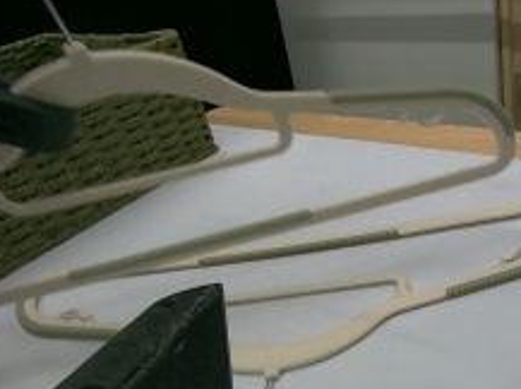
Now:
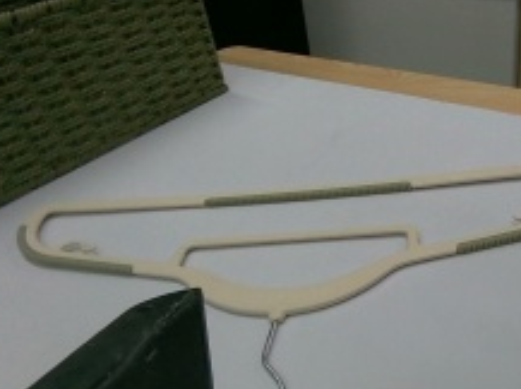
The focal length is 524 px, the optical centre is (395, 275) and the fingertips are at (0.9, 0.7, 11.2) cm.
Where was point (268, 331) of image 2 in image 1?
out of view
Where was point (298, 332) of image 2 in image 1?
[294, 388]
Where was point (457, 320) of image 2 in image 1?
[450, 365]
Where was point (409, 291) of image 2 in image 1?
[401, 339]
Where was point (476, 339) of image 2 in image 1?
[469, 384]
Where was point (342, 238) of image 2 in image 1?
[333, 290]
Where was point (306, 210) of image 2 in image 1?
[297, 264]
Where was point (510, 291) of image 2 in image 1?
[500, 333]
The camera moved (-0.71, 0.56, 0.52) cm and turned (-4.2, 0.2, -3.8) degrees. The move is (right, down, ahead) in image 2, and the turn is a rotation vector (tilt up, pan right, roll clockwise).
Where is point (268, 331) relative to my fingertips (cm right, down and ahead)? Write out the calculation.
Same point in image 1: out of view, so can't triangulate
Depth by eye ≈ 27.7 cm
Right of the camera = (x - centre x) · depth / focal length = (268 - 395) · 27.7 / 524 = -6.7 cm
Down from the camera = (y - centre y) · depth / focal length = (331 - 275) · 27.7 / 524 = 3.0 cm
From the fingertips = (right, down, depth) - fingertips = (-6.7, 3.0, 27.7) - (0.9, 0.7, 11.2) = (-7.6, 2.3, 16.5) cm
Between the fingers? no
